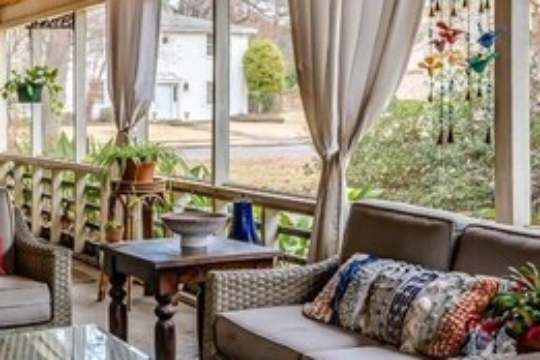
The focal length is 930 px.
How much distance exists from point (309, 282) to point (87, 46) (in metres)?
4.64

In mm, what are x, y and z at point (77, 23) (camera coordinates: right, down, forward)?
(-1668, -1354, 7869)

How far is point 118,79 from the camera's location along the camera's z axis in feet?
21.6

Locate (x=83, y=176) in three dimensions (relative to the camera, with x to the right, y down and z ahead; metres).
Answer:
(-1.51, -0.02, 7.44)

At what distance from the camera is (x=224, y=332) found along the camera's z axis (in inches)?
141

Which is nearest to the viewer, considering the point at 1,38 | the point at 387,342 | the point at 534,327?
the point at 534,327

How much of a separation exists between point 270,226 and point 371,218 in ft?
4.80

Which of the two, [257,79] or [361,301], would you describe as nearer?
[361,301]

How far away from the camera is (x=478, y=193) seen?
165 inches

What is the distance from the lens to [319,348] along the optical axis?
10.6 ft

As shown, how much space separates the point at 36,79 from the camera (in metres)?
8.02

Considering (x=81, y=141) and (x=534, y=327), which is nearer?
(x=534, y=327)

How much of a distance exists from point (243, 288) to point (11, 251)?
55.0 inches

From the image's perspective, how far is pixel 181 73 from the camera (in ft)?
22.3

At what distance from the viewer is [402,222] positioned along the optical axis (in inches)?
146

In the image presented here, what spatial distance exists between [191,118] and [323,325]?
336cm

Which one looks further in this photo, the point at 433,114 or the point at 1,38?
the point at 1,38

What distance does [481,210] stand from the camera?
418 centimetres

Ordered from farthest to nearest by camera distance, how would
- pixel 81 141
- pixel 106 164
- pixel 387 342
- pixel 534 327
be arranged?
1. pixel 81 141
2. pixel 106 164
3. pixel 387 342
4. pixel 534 327

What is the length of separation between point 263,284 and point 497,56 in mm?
1310

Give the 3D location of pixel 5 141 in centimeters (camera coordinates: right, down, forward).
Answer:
(-284, -41, 973)

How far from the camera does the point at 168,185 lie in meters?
6.13

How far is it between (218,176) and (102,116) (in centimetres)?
226
